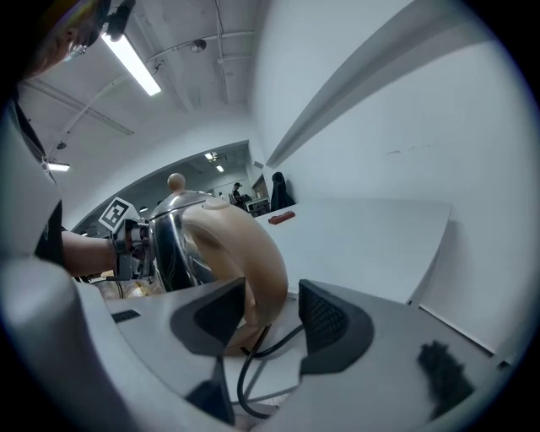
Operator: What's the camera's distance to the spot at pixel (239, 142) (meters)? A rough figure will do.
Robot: 2.46m
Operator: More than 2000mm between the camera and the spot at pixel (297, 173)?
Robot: No
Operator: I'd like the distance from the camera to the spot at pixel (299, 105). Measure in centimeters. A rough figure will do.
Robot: 84cm
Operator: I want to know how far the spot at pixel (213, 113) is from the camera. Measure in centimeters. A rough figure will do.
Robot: 223cm
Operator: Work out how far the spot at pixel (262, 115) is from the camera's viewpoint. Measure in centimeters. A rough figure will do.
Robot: 169cm
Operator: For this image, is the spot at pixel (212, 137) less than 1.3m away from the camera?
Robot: No
